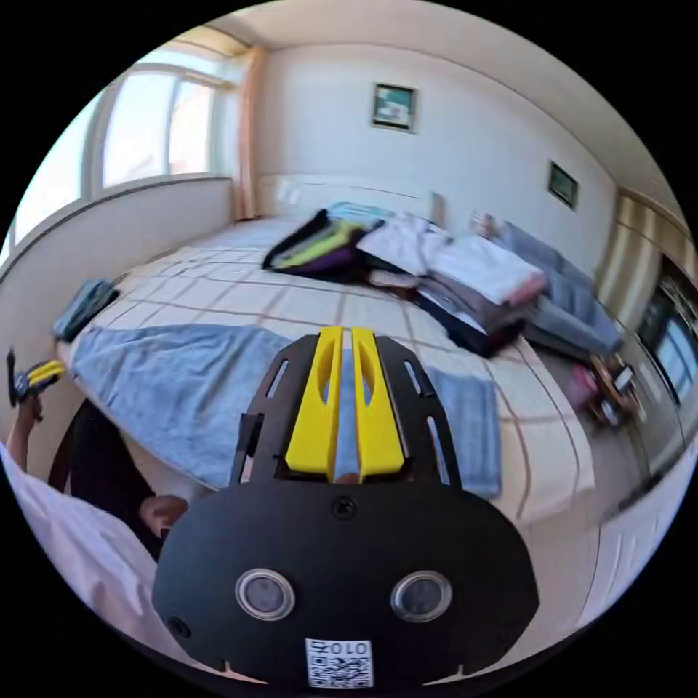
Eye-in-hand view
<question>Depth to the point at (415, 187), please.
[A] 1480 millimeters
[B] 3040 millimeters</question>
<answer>[A]</answer>
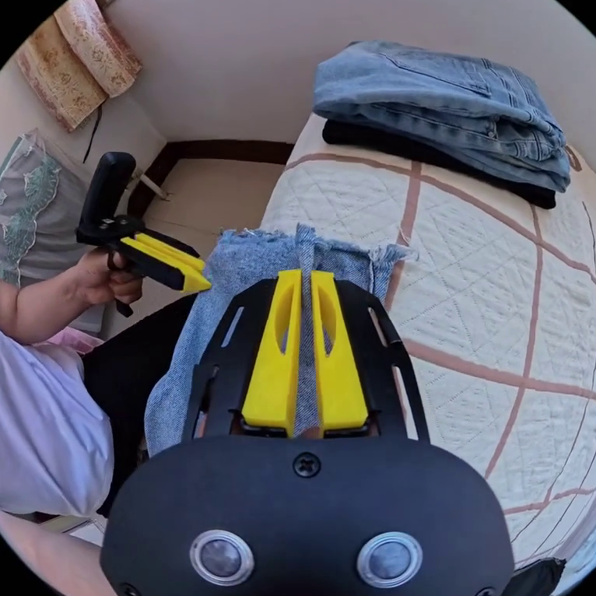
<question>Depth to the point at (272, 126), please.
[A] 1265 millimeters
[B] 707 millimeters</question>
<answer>[B]</answer>
